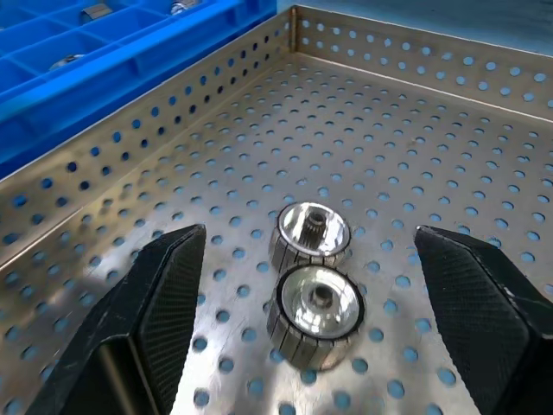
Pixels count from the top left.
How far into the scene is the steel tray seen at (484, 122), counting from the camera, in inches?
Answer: 9.2
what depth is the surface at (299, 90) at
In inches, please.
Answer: 10.7
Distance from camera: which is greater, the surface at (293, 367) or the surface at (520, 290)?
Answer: surface at (293, 367)
